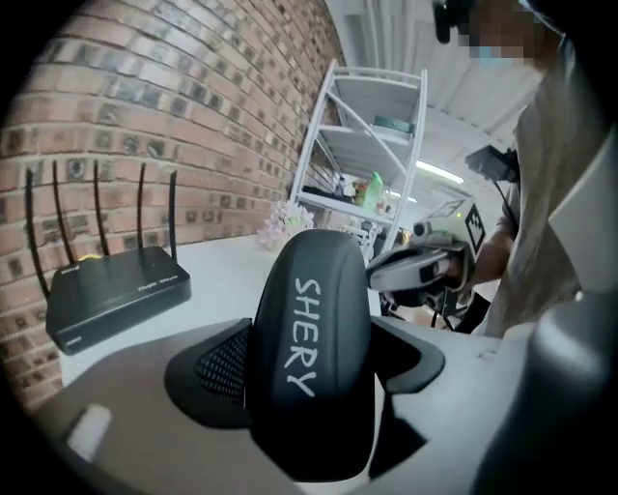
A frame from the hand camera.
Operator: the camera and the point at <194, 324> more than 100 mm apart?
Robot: Yep
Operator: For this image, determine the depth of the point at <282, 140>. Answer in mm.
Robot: 604 mm
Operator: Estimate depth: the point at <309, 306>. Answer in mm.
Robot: 79 mm
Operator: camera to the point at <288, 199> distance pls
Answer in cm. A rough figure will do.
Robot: 85 cm
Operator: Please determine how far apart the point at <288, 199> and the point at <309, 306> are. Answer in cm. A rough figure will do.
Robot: 84 cm
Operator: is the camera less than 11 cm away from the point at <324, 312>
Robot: Yep
